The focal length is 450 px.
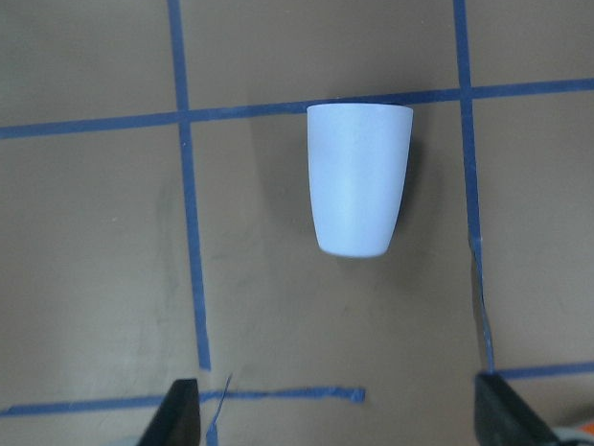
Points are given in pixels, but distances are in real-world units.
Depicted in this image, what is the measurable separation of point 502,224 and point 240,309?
0.764 ft

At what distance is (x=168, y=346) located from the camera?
15.06 inches

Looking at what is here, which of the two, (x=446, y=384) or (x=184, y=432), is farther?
(x=446, y=384)

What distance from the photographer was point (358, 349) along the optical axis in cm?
38.1

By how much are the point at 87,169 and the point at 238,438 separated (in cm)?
26.4

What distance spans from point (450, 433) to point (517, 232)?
0.182 m

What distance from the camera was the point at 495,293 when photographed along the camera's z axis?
376 mm

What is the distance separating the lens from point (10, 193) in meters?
0.378

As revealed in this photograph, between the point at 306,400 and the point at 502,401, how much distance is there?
0.283 metres

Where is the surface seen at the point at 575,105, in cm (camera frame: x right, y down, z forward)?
(23.1, -9.8, 36.7)

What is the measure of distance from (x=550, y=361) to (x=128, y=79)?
429 millimetres

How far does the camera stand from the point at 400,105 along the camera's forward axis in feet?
1.216

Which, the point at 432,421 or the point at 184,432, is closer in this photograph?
the point at 184,432

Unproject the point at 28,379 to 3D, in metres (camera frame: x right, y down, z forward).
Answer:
(-0.234, 0.136, 0.386)

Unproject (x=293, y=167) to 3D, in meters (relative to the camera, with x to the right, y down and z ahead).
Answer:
(-0.003, -0.047, 0.375)

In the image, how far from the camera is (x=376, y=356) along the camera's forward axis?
15.00 inches

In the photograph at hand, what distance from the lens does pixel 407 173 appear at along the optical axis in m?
0.374

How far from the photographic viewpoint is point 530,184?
0.371m

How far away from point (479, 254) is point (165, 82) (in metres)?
0.301

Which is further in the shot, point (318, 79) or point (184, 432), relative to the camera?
point (318, 79)

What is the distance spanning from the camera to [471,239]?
0.375 m
